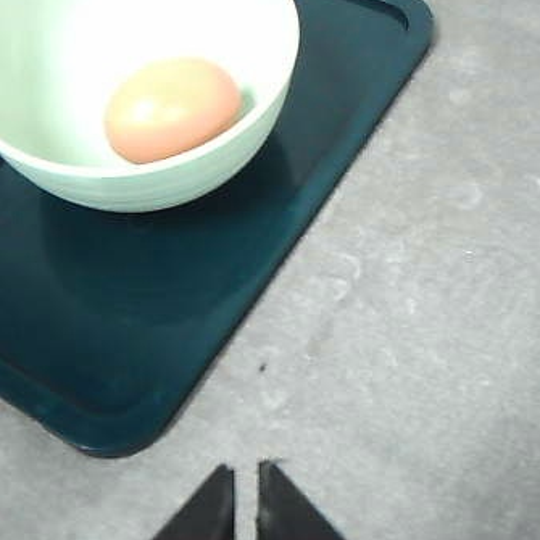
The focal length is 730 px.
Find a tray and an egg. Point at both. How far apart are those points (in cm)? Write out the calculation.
Tray: pixel (89, 315), depth ≈ 29.2 cm
Egg: pixel (174, 103), depth ≈ 28.5 cm
Difference in the image plane ≈ 9.0 cm
Depth difference = 29.2 - 28.5 = 0.7 cm
Straight-line distance = √(difference in the image plane² + depth difference²) = √(9.0² + 0.7²) = 9.0 cm
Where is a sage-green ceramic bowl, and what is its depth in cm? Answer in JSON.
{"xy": [107, 4], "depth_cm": 32.4}
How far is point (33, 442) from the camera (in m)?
0.273
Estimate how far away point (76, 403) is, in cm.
27.3
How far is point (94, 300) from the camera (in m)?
0.295
